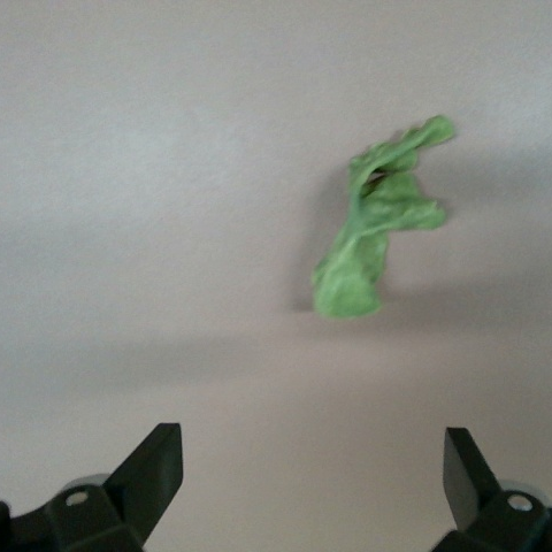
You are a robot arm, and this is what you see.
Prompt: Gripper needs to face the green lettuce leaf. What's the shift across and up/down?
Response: right: 3.8 cm and up: 10.0 cm

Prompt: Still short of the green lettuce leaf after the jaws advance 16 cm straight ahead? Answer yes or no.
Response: no

